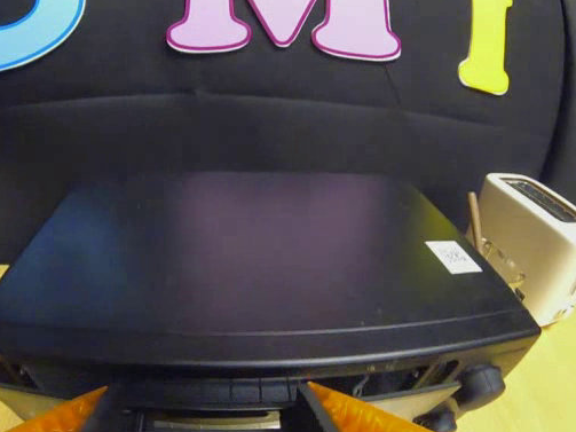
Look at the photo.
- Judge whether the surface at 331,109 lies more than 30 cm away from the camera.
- Yes
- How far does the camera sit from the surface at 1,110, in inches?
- It's 17.2 in away.
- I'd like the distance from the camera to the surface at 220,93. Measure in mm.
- Around 536 mm.
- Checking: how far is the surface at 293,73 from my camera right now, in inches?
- Estimated at 21.6 in.
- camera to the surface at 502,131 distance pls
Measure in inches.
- 27.5 in or so.
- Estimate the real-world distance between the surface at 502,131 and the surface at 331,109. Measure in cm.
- Somewhere around 42.5 cm.
